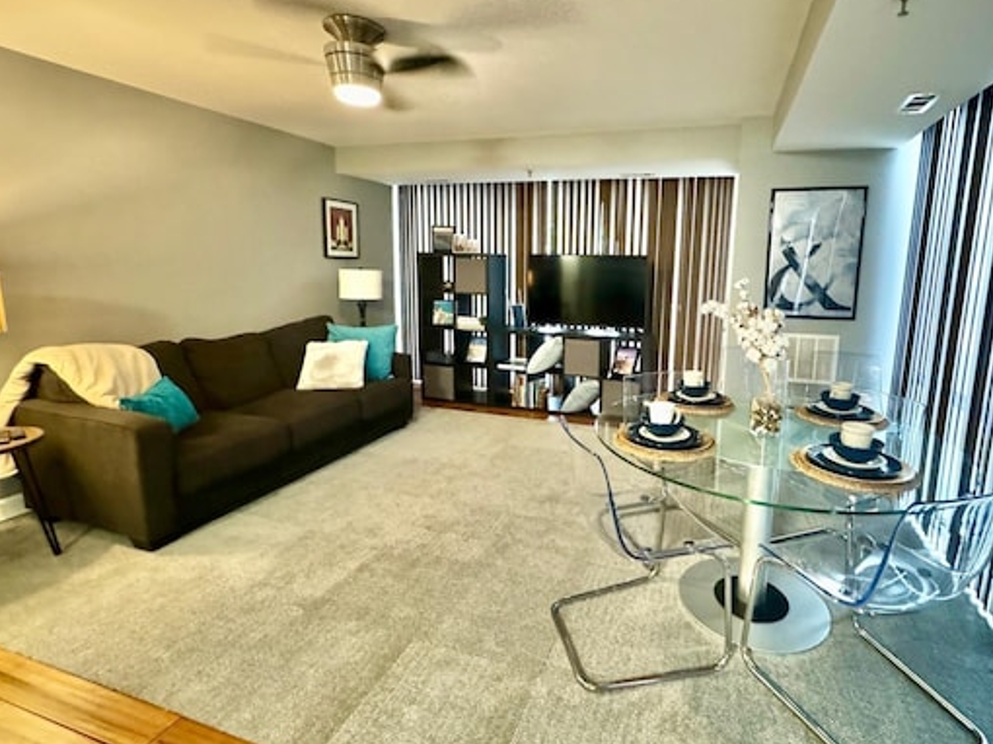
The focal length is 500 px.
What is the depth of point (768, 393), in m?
2.211
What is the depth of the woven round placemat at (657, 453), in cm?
194.1
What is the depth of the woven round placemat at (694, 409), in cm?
246.3
